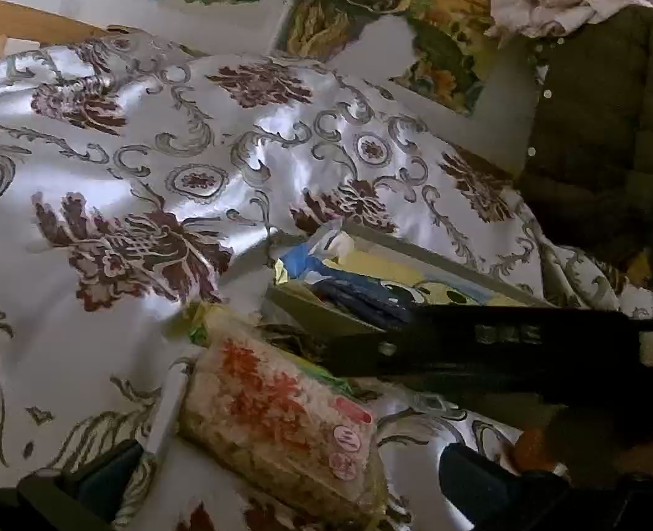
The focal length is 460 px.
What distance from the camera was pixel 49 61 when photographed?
51.4 centimetres

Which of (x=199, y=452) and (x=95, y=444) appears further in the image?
(x=199, y=452)

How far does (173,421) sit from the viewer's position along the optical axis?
0.569 feet

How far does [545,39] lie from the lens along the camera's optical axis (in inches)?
36.31

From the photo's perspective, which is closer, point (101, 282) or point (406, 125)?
point (101, 282)

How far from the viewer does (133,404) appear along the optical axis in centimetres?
17.9

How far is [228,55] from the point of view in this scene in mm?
753

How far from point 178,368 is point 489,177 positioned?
982 millimetres

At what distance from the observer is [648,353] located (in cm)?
13.8

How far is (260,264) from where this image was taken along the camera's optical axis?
0.398 m

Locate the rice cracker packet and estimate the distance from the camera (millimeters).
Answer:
[275, 413], 198 millimeters

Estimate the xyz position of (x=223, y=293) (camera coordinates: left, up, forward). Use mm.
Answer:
(74, -19, 322)

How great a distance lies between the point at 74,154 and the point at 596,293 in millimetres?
707

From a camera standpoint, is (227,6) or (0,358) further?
(227,6)

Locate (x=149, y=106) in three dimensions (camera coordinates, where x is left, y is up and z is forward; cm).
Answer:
(22.5, 21.6, 54.5)

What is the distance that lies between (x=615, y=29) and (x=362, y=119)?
638 mm

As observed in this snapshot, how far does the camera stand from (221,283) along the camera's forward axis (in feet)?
1.083

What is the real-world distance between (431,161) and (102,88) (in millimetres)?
515
